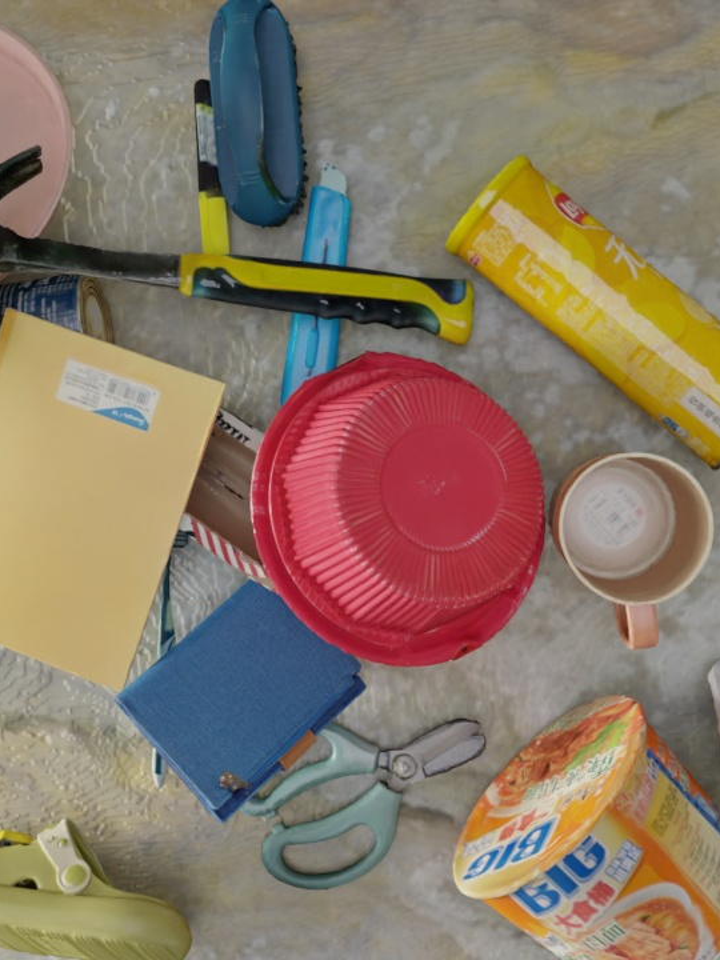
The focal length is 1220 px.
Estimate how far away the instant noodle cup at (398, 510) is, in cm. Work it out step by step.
Edge pixels: (392, 352), (392, 666)
True span ≈ 18.4 cm
Span in pixels = 666 - 352 = 314 px
Distance = focal length × true span / span in pixels = 1220 × 18.4 / 314 = 71.5 cm
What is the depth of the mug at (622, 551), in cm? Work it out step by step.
Edge pixels: (634, 451), (634, 650)
True span ≈ 11.7 cm
Span in pixels = 650 - 451 = 199 px
Distance = focal length × true span / span in pixels = 1220 × 11.7 / 199 = 71.7 cm
